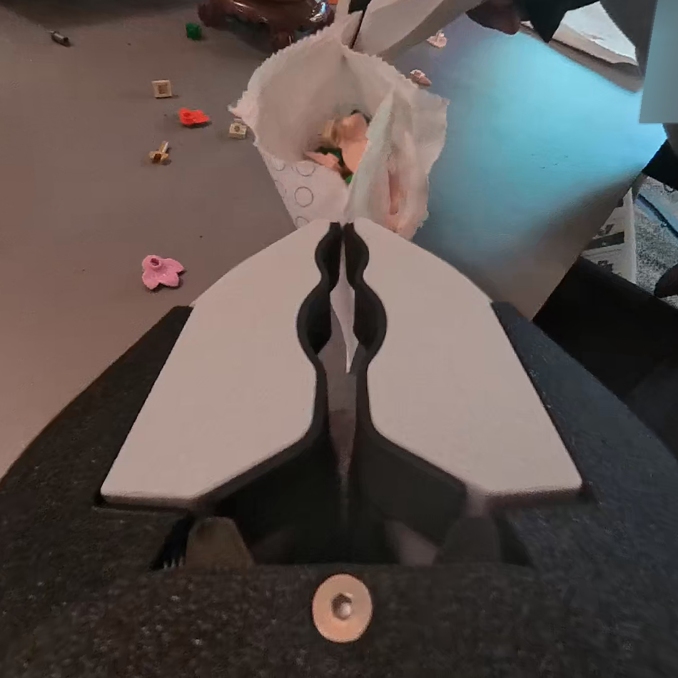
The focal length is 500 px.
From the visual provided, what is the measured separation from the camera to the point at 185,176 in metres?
0.223

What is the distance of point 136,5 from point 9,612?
37.2 centimetres

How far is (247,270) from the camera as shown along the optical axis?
105mm

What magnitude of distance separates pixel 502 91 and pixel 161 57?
0.228 meters

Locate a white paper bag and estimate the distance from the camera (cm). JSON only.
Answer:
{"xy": [302, 106], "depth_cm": 15.5}

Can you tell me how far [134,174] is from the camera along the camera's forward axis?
21.7cm

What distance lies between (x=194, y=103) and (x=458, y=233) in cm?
15.8

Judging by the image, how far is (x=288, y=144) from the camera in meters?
0.151

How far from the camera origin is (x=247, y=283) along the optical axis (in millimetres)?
101

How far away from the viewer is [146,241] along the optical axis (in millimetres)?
197

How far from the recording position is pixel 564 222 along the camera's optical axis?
254 mm

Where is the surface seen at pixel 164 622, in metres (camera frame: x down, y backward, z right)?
(0.026, -0.054, -0.017)

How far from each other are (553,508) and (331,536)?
0.095m

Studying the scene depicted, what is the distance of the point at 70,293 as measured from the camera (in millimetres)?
178

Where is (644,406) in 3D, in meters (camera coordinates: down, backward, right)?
(0.037, -0.321, 0.189)
